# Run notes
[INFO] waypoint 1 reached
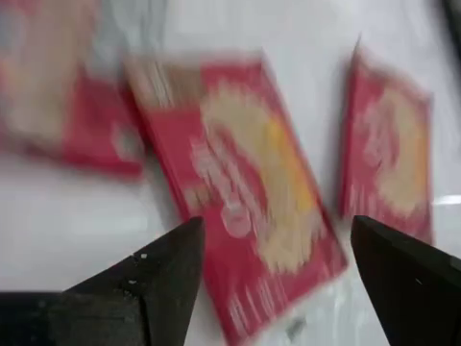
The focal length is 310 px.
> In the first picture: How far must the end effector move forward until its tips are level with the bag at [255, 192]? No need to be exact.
5cm.
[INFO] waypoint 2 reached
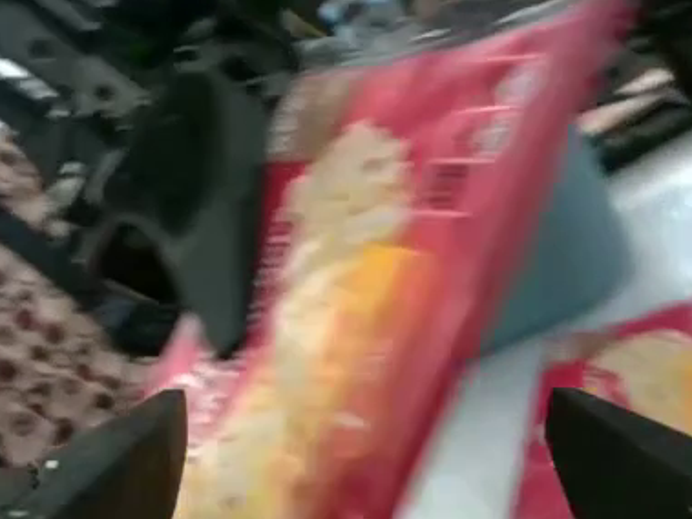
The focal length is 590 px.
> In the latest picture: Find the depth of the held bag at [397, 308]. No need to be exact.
12cm.
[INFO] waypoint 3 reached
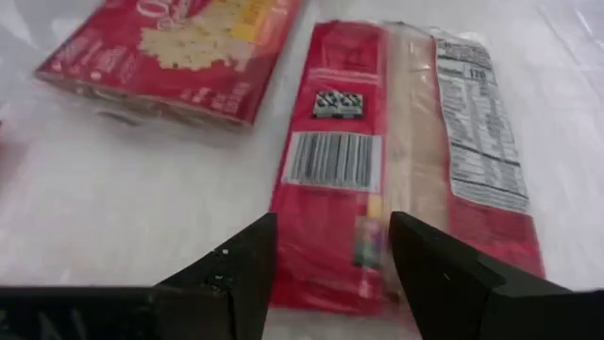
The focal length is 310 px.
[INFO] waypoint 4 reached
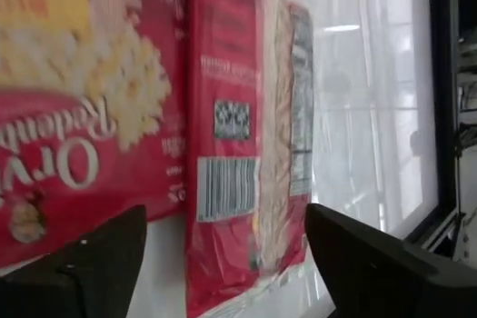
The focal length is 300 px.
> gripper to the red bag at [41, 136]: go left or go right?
Left.
